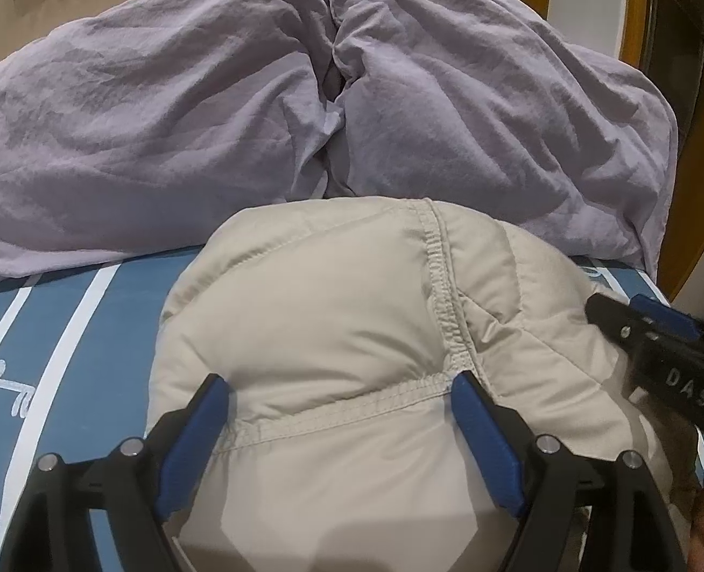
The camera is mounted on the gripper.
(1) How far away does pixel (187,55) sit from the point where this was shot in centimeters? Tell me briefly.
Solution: The depth is 22.7 centimeters.
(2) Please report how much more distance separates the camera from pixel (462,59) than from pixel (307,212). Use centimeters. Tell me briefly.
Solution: 11.2 centimeters more distance.
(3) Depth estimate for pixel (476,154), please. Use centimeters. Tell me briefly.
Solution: About 29.3 centimeters from the camera.
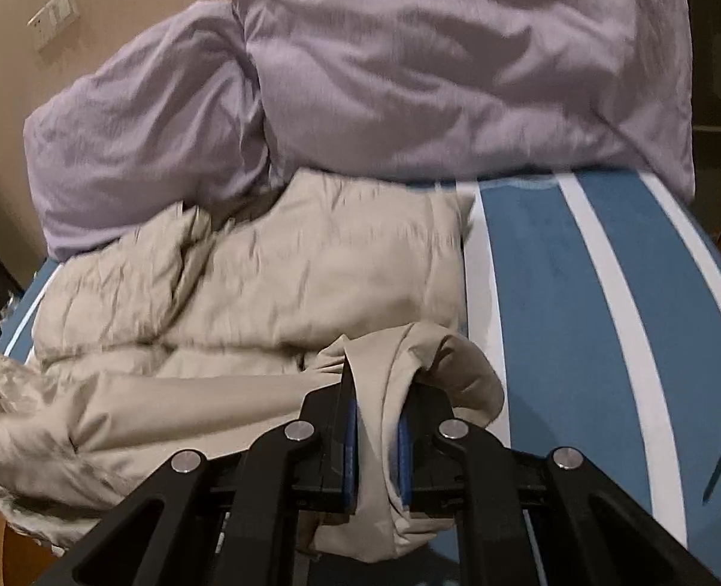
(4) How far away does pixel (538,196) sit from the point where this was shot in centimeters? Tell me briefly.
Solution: The depth is 38.5 centimeters.
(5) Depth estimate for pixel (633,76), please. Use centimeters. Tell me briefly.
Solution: About 29.5 centimeters from the camera.
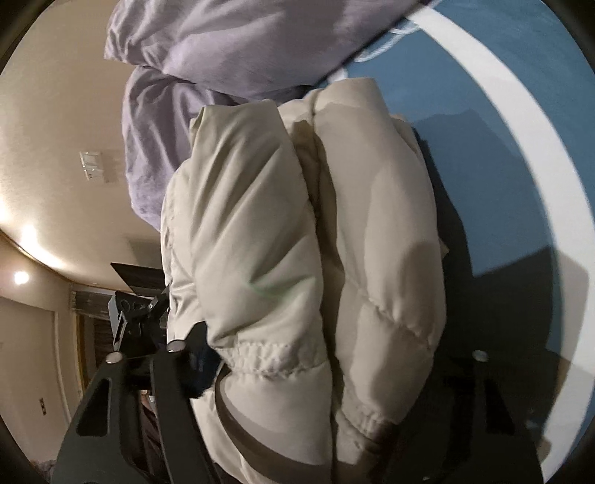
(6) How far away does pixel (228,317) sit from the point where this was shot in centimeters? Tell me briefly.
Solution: The depth is 7.3 centimeters.
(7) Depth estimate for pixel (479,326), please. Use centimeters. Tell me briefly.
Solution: About 8.8 centimeters from the camera.
